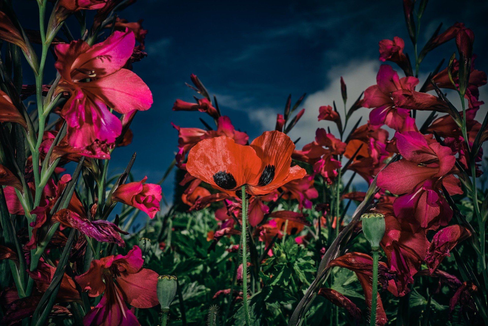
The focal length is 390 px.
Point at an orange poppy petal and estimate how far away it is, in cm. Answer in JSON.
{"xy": [223, 163], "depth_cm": 26.3}
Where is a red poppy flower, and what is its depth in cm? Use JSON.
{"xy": [245, 163], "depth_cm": 25.8}
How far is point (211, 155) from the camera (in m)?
0.263
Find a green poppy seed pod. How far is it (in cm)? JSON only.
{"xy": [373, 228], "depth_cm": 20.7}
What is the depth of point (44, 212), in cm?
21.5
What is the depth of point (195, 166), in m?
0.267
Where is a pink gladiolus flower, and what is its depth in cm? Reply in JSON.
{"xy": [98, 88], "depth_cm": 21.9}
